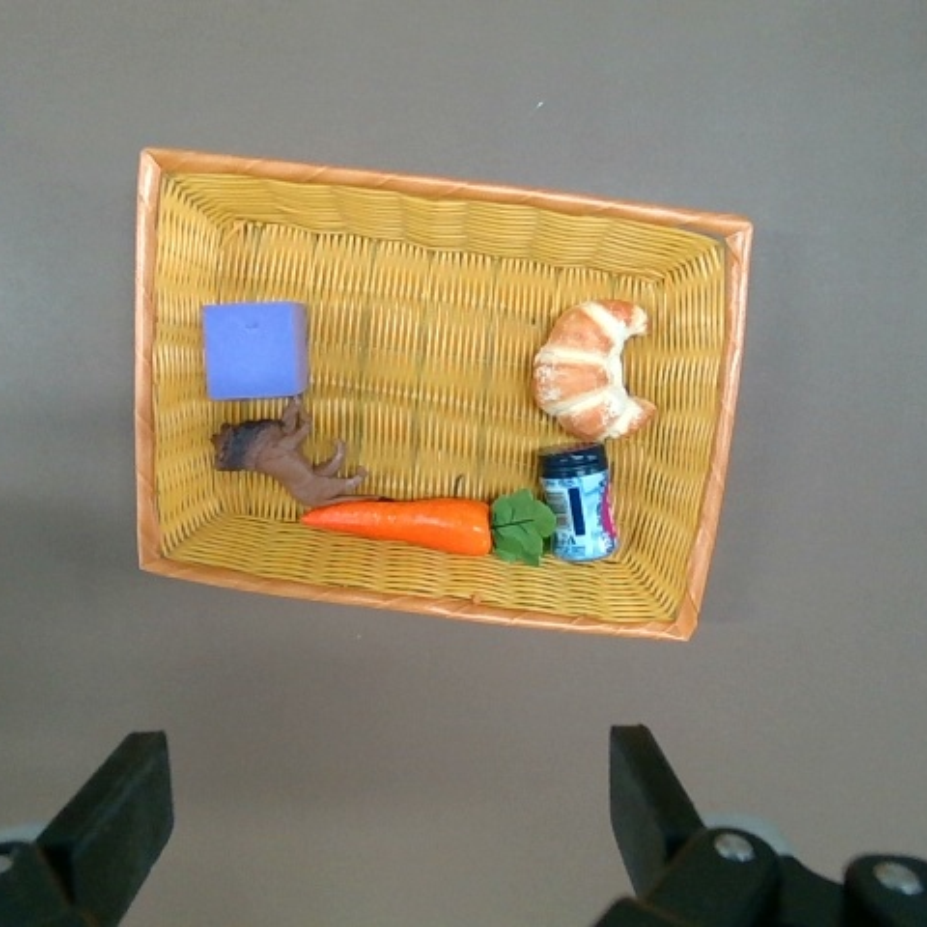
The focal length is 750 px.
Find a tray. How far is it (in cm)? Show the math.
Pixel: (709, 423)
Endpoints: (136, 364), (731, 431)
Size in pixels = √((731 - 136)² + (431 - 364)²) = 599 px
Actual size ≈ 39.8 cm
Depth = focal length · actual size / size in pixels = 750 · 39.8 / 599 = 49.8 cm
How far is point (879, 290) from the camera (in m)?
0.530
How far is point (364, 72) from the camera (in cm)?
51.8
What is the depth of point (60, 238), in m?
0.546
